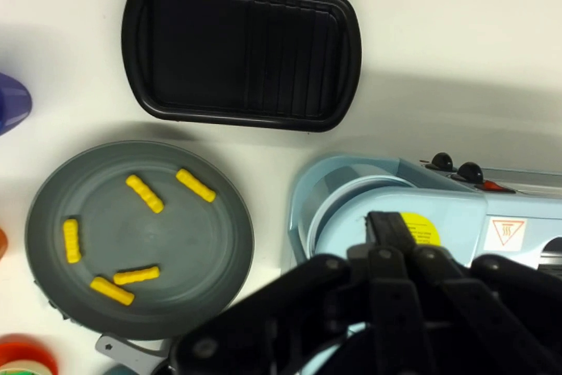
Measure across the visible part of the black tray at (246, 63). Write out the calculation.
Actual size ≈ 26.0 cm
Opposite edges: (125, 65), (360, 65)
Size in pixels = 360 - 125 = 235 px
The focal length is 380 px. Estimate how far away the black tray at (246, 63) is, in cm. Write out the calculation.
Distance from the camera = focal length * actual size / size in pixels = 380 * 26.0 / 235 = 42.0 cm
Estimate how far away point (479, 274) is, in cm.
11.7
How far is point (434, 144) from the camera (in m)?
0.513
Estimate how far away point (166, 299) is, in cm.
50.3
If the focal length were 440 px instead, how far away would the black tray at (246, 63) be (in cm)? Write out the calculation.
Distance from the camera = focal length * actual size / size in pixels = 440 * 26.0 / 235 = 48.7 cm
